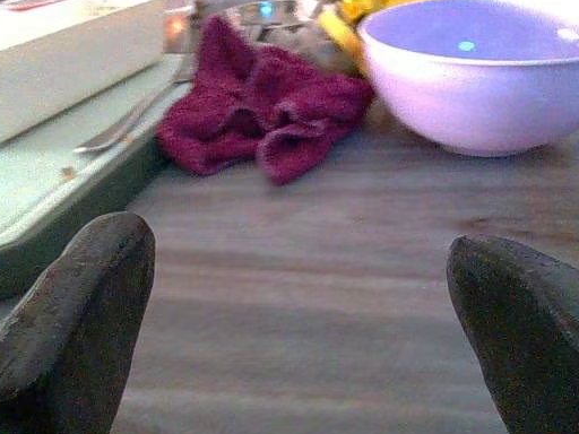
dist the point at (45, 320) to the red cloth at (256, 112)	0.217 metres
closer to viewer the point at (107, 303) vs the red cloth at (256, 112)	The point at (107, 303)
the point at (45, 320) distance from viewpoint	0.061 metres
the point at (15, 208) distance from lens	0.200 metres
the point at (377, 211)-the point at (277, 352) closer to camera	The point at (277, 352)
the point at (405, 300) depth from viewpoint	0.168 metres
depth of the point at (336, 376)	0.146 metres
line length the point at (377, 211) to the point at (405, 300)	0.055 metres
